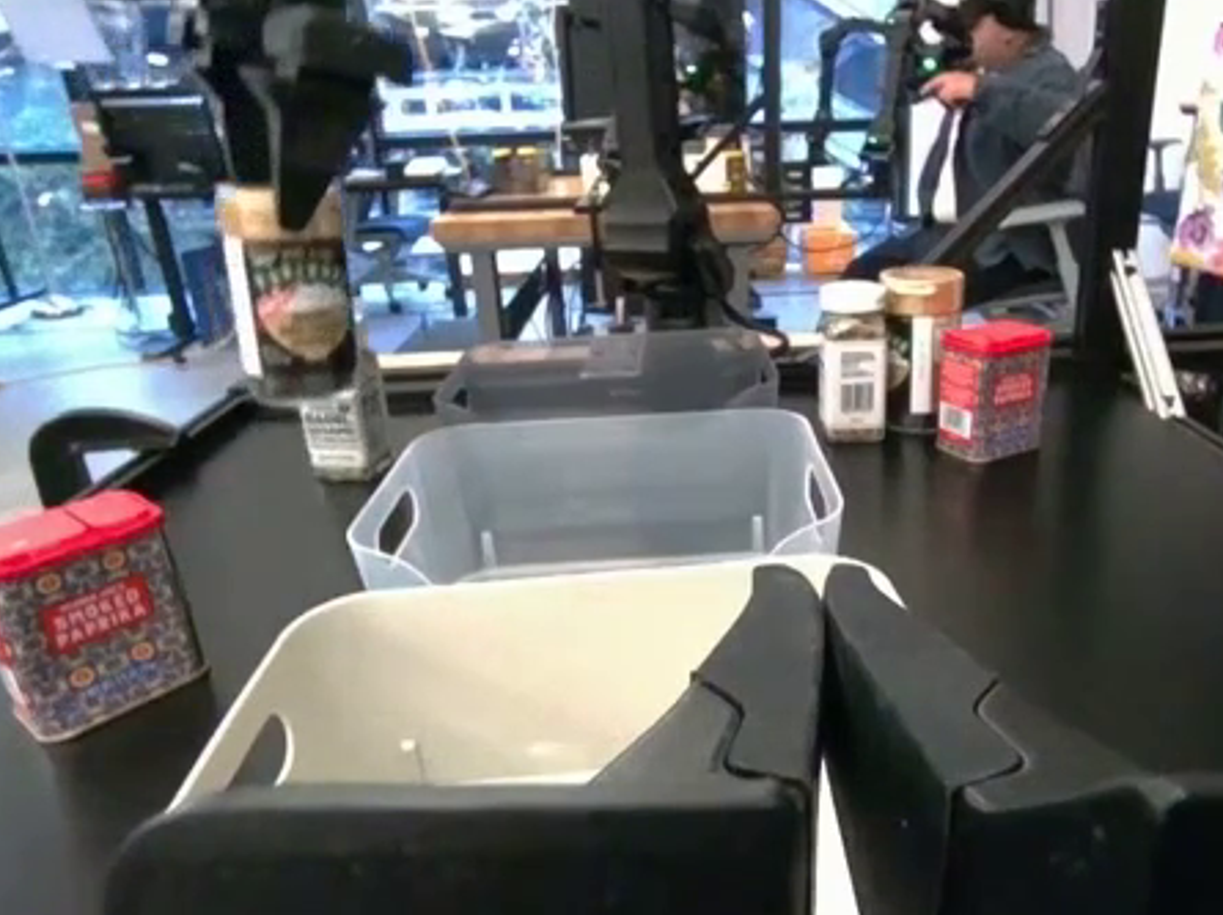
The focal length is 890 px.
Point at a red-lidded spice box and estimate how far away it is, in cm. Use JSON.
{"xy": [70, 572], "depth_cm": 35.5}
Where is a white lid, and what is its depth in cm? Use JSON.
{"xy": [850, 295], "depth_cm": 60.2}
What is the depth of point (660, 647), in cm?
31.3
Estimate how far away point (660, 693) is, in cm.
32.3
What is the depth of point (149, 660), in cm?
39.2
